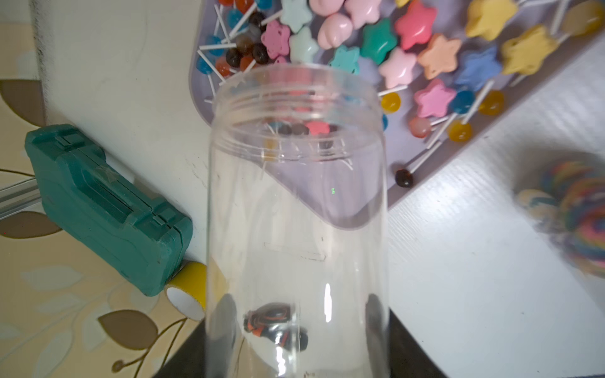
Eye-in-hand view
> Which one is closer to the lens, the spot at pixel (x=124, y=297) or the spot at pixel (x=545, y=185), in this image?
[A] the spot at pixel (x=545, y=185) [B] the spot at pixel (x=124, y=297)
A
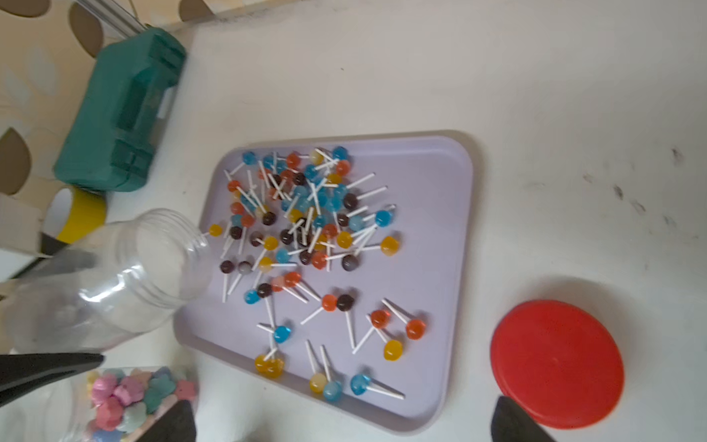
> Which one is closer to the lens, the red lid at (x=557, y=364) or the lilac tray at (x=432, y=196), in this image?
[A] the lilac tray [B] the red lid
B
